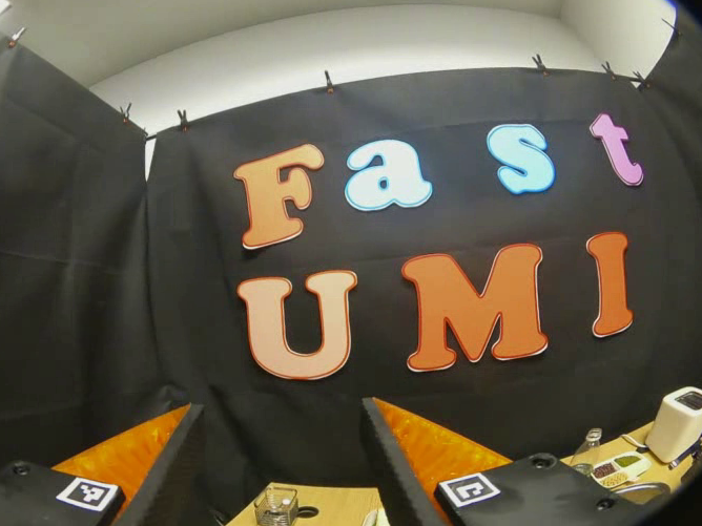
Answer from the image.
What is the Euclidean distance between the point at (527, 369) and the point at (121, 270)? Use meters. Return JSON.
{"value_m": 1.128}
What is the Euclidean distance between the point at (229, 295) and the point at (356, 141)? Use meters. Return JSON.
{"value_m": 0.585}
What is the Euclidean distance between the point at (227, 191) and the point at (344, 475)? Use meters. Return JSON.
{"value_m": 0.974}
